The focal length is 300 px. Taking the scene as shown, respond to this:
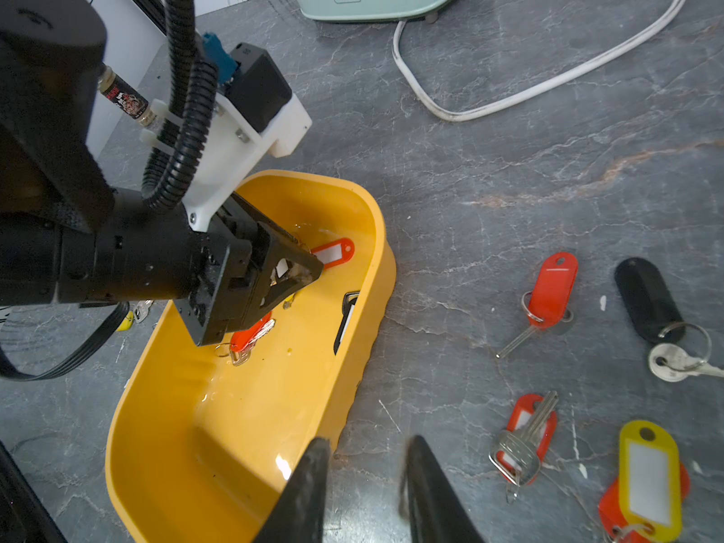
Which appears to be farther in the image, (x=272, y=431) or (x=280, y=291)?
(x=272, y=431)

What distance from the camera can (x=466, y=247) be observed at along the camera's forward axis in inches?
9.04

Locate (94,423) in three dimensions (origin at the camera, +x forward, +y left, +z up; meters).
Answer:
(0.334, 0.289, -0.154)

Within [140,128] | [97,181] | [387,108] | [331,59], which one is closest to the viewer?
[97,181]

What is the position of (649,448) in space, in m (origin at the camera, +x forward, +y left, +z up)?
(0.151, -0.145, -0.083)

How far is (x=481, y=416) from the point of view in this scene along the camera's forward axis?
0.191 meters

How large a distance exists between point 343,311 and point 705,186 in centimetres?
24.8

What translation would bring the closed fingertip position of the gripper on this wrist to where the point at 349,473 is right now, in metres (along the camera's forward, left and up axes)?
(0.116, 0.011, -0.081)

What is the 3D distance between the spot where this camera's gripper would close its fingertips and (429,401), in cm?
12.3

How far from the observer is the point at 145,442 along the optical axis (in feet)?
0.776

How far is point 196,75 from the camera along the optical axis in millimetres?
125

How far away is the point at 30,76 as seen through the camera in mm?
91

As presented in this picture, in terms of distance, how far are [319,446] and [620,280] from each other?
0.198 metres

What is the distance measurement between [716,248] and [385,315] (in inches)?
7.92

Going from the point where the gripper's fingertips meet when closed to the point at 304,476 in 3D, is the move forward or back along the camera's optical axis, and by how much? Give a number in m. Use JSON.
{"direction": "back", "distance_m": 0.021}

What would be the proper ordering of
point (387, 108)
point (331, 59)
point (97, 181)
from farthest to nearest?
point (331, 59)
point (387, 108)
point (97, 181)

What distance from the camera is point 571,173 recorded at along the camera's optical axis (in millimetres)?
216

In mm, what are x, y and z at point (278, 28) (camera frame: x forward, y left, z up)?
(454, 123, 339)

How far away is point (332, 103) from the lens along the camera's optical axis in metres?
0.348

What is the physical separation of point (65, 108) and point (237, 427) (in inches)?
9.17

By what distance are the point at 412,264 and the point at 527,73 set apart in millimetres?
184

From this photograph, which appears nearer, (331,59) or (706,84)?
(706,84)

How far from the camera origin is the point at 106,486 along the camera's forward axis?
300mm

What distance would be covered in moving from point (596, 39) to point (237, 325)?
0.340 m

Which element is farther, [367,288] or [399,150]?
[399,150]

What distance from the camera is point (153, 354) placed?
241 millimetres

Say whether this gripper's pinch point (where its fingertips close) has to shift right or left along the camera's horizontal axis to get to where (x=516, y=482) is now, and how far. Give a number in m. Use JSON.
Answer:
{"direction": "right", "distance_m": 0.085}
